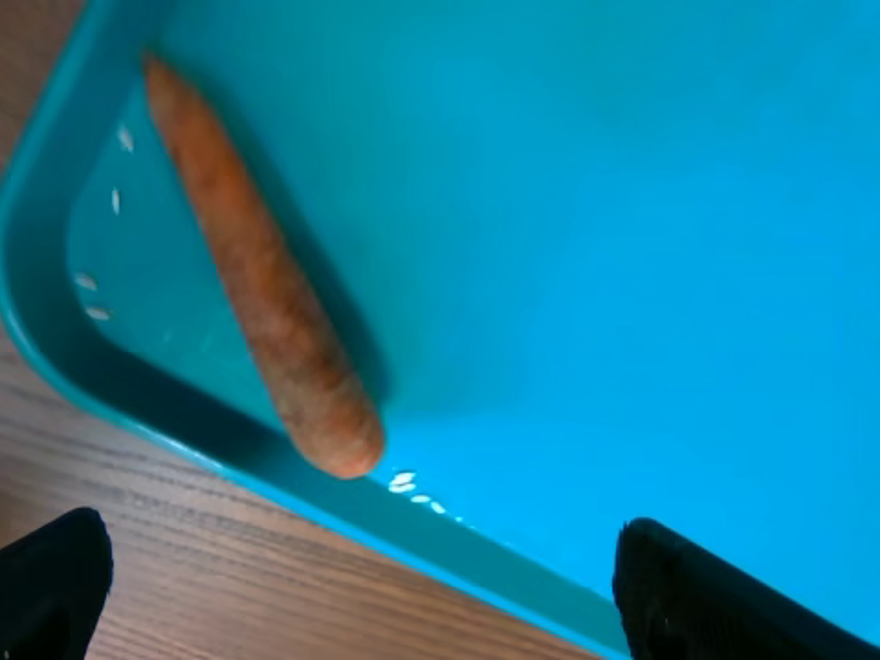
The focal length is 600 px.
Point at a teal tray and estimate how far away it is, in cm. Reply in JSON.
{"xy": [605, 191], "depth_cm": 17.4}
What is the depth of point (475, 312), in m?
0.186
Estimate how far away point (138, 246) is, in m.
0.167
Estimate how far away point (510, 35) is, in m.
0.155
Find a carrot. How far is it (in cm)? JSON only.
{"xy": [319, 396], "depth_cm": 16.3}
